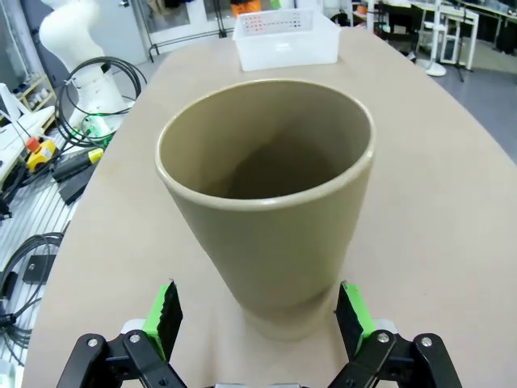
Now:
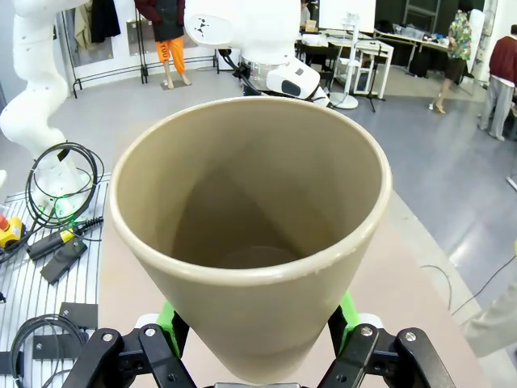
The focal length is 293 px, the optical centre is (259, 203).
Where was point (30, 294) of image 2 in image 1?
[44, 215]
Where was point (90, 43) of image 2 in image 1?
[164, 8]
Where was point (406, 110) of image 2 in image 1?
[495, 83]
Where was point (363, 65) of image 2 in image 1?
[448, 32]
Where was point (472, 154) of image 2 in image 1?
out of view
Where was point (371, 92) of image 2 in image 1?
[459, 62]
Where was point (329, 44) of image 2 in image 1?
[412, 5]
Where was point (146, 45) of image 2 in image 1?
[224, 11]
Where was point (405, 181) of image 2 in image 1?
hidden
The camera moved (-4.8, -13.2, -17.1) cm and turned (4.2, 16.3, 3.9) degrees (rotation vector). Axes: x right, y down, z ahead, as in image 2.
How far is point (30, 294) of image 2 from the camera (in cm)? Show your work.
In image 1: (44, 215)
Lens distortion: too large to triangulate
Estimated depth ≈ 55.9 cm
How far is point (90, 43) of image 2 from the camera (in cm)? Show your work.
In image 1: (164, 8)
Lens distortion: too large to triangulate
Estimated depth ≈ 291.8 cm
